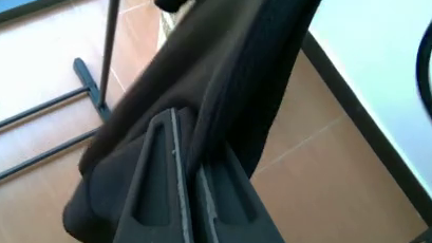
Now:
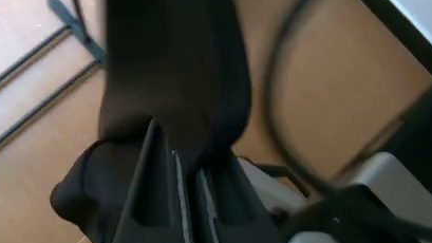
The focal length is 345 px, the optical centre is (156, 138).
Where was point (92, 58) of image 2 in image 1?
[101, 122]
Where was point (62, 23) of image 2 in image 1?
[82, 85]
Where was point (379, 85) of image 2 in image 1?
[367, 208]
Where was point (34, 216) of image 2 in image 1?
out of view
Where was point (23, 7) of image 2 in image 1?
[49, 63]
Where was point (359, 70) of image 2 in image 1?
[349, 189]
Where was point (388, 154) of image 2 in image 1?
out of view
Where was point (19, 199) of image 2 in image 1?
out of view
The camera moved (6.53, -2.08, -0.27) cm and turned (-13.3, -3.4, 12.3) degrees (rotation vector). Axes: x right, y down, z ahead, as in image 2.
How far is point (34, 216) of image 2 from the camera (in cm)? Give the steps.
In image 1: out of view, so can't triangulate
Estimated depth ≈ 117.3 cm
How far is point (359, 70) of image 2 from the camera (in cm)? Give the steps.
In image 1: (349, 189)
Lens distortion: small
With the camera's turn undone = (349, 189) rotated by (13.3, 3.4, -12.3) degrees = (376, 63)
Parallax in x = 376 - 359 = 17 px
Pixels from centre = 376 - 156 = 220 px
Depth = (focal length · move right - pixels from centre · move ahead) / parallax = (345 · 6.53 - 220 · (-0.27)) / 17 = (2252.85 - (-59.4)) / 17 = 2312.25 / 17 = 136.0 cm
